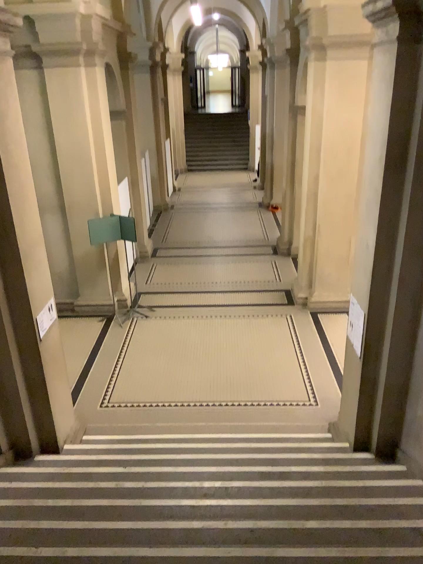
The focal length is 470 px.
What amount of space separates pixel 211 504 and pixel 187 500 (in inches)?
7.8

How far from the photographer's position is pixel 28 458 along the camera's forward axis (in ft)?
14.3

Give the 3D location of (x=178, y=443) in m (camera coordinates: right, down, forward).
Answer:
(-0.33, 1.72, 4.81)

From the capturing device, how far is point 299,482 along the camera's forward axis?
12.1ft

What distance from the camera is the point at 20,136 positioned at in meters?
3.80

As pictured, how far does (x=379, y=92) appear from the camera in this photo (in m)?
3.49

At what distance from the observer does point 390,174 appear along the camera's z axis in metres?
3.54

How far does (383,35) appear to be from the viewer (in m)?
3.35

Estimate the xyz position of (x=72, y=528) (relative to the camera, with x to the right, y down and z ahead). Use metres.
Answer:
(-0.87, 1.59, 2.94)

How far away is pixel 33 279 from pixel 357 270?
9.63ft

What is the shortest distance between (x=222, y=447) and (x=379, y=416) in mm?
1539

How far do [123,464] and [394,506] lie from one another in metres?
2.26

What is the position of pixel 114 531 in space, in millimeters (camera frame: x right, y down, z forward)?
(-601, 1597, 2932)

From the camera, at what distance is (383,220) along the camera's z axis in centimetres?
368

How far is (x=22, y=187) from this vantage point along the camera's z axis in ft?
12.6

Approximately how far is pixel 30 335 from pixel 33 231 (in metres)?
0.92

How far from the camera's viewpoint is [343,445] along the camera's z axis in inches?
182

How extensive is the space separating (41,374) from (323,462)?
2.68 meters
